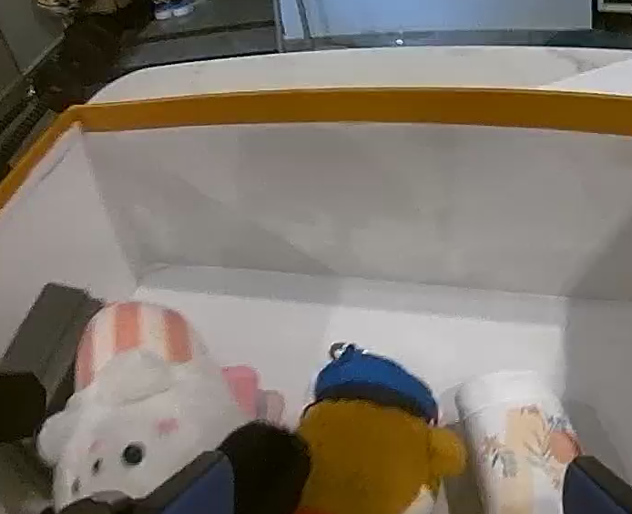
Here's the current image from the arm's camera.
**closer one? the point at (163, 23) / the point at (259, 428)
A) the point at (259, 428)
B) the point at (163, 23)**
A)

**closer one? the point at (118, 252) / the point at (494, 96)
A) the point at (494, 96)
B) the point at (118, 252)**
A)

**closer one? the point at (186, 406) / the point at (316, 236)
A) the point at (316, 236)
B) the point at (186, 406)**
B)

